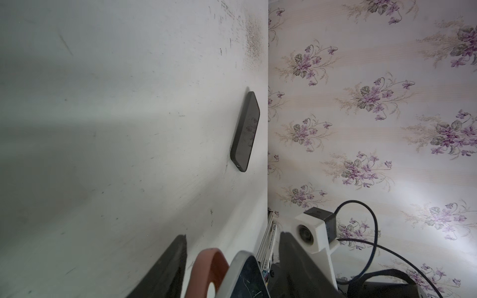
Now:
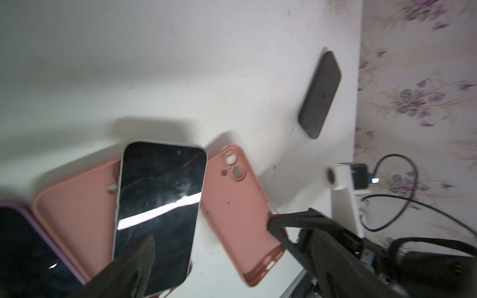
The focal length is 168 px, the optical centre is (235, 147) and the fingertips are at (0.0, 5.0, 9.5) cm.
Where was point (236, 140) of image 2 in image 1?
[172, 195]
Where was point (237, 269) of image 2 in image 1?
out of view
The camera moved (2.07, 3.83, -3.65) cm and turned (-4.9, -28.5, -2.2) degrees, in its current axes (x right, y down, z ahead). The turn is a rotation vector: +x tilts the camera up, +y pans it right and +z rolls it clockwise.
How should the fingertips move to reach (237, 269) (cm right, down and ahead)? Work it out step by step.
In image 1: out of view, so can't triangulate
Depth ~ 20.2 cm
Right of the camera ~ 0.2 cm
Down from the camera ~ 13.8 cm
Offset = (right, down, depth) - fingertips = (0.2, 13.8, 20.2) - (0.0, 5.0, 9.5) = (0.2, 8.8, 10.7) cm
Between the fingers? no
